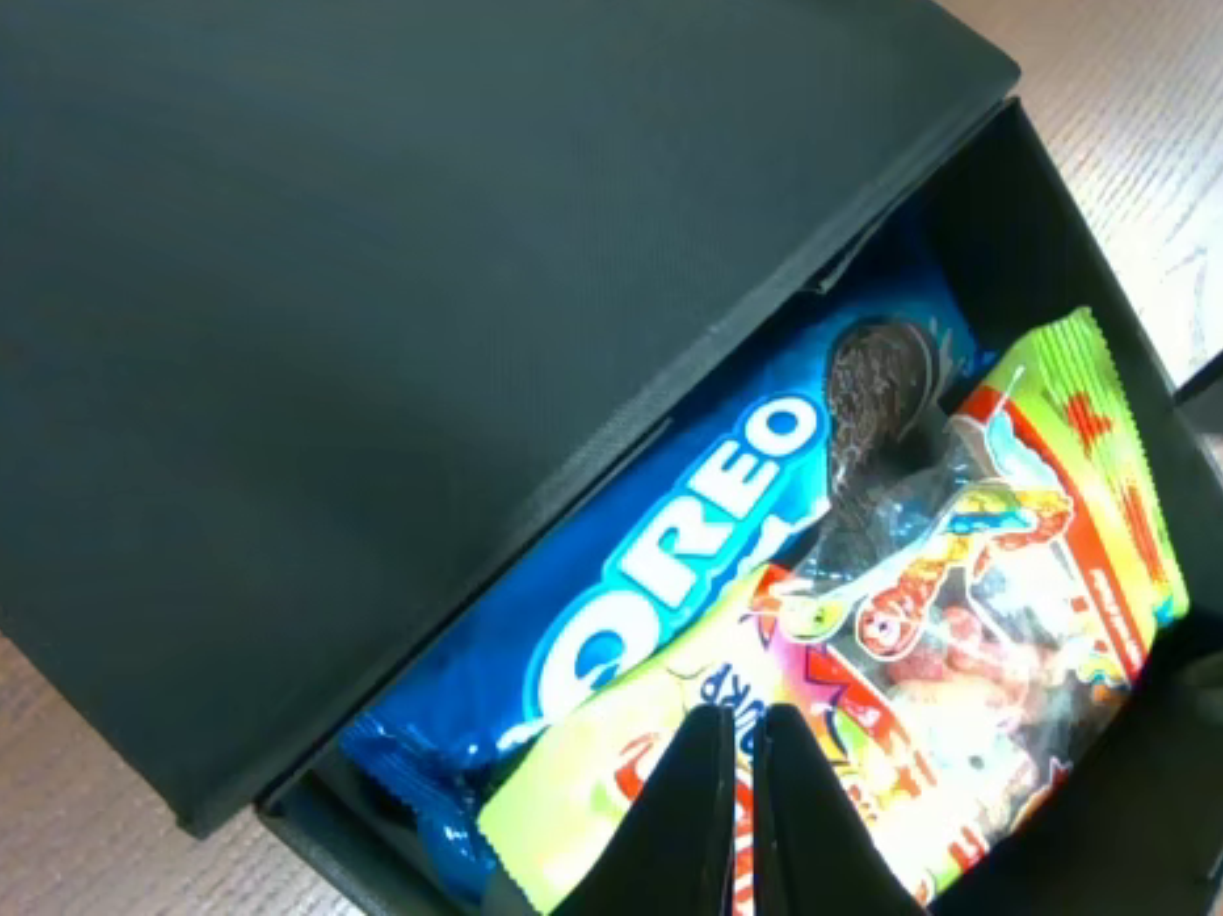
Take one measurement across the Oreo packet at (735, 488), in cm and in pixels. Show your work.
Physical span ≈ 16.7 cm
Edges: (415, 809), (942, 282)
Span in the image = sqrt((942 - 415)^2 + (809 - 282)^2) = 745 px
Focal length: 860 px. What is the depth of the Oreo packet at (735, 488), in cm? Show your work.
Depth = focal length * physical span / span in the image = 860 * 16.7 / 745 = 19.3 cm
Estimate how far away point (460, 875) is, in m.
0.165
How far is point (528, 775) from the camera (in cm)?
16.5
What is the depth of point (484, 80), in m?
0.154
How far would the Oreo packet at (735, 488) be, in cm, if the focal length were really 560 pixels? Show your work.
Depth = focal length * physical span / span in the image = 560 * 16.7 / 745 = 12.6 cm
